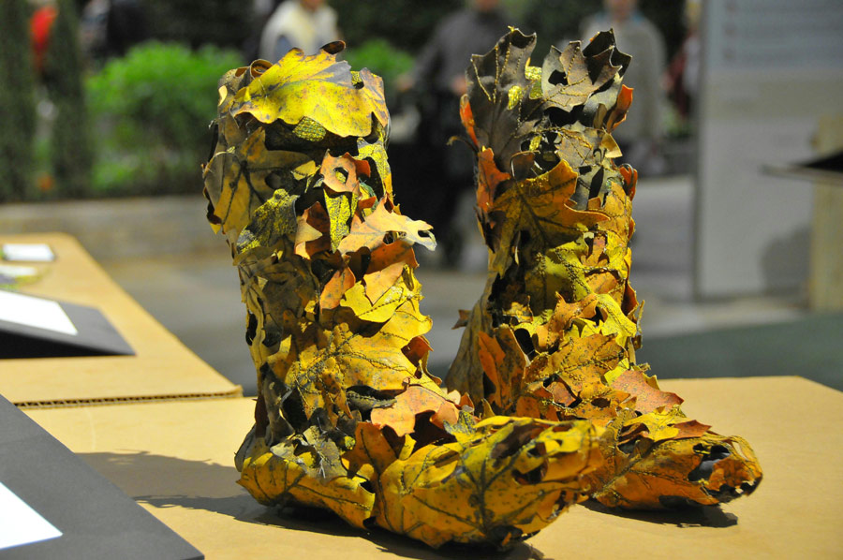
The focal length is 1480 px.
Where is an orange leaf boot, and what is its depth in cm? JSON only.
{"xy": [361, 328], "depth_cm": 97.2}
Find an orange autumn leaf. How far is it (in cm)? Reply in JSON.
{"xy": [384, 227], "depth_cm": 96.6}
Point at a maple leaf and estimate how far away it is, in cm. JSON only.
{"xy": [314, 94], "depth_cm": 97.3}
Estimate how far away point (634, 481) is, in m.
0.991
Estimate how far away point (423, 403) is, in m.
0.946
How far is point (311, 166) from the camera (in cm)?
97.7
